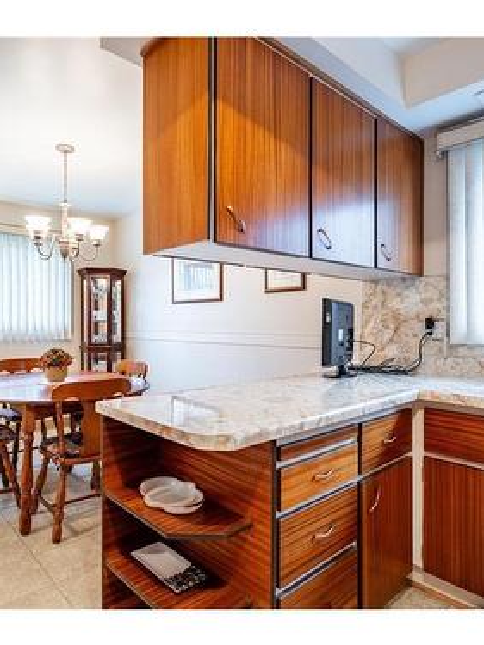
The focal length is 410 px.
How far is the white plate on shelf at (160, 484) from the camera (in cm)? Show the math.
Edges: (139, 492), (182, 480)
Physical size ≈ 14.9 cm
Apparent size = √((182 − 139)² + (492 − 480)²) = 45 px
Distance from the camera = focal length × physical size / apparent size = 410 × 14.9 / 45 = 135.8 cm
